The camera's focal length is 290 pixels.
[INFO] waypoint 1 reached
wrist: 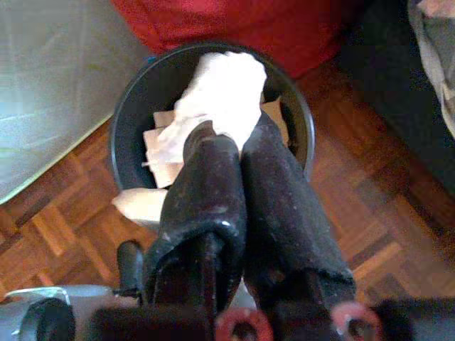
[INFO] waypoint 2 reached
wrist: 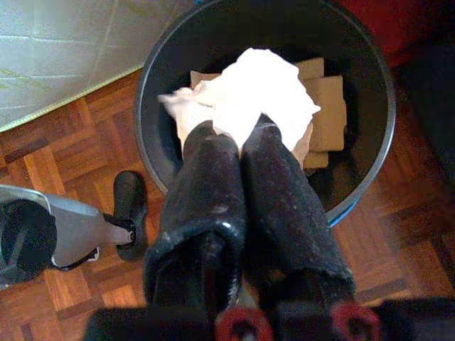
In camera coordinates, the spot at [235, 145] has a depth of 6.9 cm.
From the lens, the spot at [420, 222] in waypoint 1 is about 63.5 cm away.
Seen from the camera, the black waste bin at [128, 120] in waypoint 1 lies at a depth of 47.8 cm.
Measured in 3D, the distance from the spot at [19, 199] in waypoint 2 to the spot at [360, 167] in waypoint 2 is 36.9 cm.
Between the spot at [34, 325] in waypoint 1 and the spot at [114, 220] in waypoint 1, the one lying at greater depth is the spot at [114, 220] in waypoint 1.
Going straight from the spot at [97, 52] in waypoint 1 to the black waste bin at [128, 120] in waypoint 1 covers 16.9 cm.
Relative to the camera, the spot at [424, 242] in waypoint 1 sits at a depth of 63.3 cm.
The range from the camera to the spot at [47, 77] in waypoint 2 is 55.2 cm.
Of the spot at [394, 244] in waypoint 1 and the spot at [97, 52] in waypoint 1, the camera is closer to the spot at [97, 52] in waypoint 1.
